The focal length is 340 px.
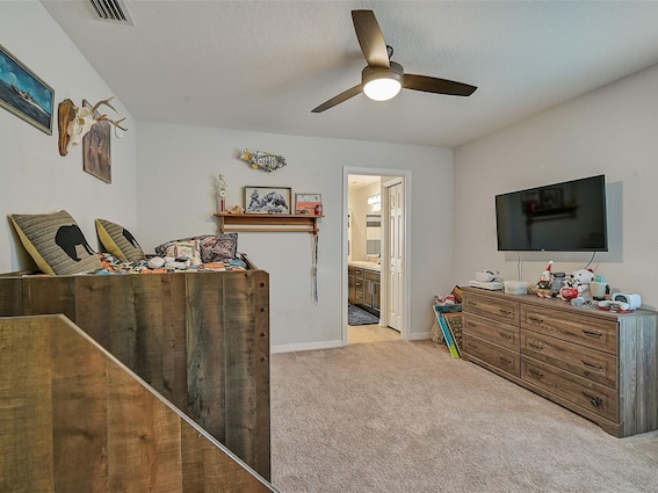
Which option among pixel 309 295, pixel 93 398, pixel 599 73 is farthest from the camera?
pixel 309 295

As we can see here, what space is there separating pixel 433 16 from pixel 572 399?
2.70 metres

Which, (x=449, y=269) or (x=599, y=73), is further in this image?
(x=449, y=269)

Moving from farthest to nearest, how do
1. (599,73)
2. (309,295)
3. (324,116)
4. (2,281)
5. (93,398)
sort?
(309,295), (324,116), (599,73), (2,281), (93,398)

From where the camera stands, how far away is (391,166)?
13.9ft

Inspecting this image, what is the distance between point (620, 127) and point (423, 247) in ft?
7.29

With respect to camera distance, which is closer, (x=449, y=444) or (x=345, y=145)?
(x=449, y=444)

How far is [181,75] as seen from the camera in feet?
8.12

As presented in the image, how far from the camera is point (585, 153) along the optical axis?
2875mm

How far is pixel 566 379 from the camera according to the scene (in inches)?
99.5

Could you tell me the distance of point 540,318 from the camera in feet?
8.99

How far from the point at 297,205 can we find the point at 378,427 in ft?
7.93

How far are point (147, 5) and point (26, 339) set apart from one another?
5.77 ft

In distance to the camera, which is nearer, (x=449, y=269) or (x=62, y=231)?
(x=62, y=231)

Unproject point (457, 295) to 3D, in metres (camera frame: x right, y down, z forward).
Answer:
(1.59, 0.60, 4.24)

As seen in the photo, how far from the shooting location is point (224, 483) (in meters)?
0.89

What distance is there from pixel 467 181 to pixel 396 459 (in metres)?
3.37

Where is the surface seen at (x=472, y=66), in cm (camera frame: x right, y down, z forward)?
(99, -124, 237)

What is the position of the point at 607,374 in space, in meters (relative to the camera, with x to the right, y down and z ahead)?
(1.80, 0.83, 2.25)

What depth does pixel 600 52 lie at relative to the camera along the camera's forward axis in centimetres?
220

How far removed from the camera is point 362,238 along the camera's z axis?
22.6 feet

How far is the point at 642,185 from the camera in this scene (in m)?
2.47

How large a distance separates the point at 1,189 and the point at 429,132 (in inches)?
144
